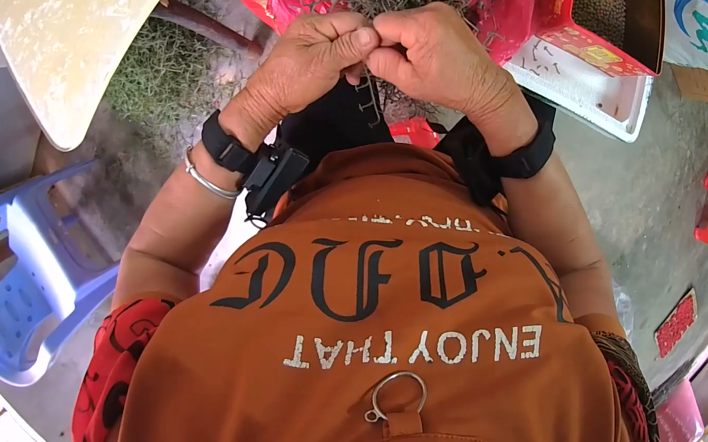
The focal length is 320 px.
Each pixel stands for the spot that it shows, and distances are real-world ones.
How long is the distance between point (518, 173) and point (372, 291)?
0.508 feet

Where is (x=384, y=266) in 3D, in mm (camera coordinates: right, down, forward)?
(19, 28, 194)

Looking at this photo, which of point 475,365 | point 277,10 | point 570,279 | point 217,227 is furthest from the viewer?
point 277,10

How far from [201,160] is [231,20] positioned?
0.797 meters

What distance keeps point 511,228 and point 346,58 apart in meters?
0.214

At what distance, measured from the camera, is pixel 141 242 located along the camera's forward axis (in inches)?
9.63

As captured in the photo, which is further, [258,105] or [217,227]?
[217,227]

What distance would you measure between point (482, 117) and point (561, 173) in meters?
0.090

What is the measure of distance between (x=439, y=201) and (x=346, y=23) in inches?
6.57

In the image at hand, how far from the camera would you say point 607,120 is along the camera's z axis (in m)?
0.355

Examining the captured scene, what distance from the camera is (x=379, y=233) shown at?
210 millimetres

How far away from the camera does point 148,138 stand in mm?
941

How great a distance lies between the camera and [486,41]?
0.323 m

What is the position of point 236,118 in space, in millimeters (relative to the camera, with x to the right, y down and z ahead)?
(-95, -81, 236)

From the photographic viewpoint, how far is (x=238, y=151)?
24.9 cm

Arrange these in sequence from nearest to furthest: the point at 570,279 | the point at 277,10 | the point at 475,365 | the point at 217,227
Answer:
the point at 475,365, the point at 570,279, the point at 217,227, the point at 277,10

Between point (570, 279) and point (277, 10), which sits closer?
point (570, 279)

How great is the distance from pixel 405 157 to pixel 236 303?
247 millimetres

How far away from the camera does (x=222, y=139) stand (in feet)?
0.796

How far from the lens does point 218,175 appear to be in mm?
255

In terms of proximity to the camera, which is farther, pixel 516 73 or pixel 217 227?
pixel 516 73

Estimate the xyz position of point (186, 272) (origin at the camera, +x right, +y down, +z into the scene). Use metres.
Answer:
(-0.152, 0.050, 0.262)

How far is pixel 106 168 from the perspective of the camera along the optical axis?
0.980 m
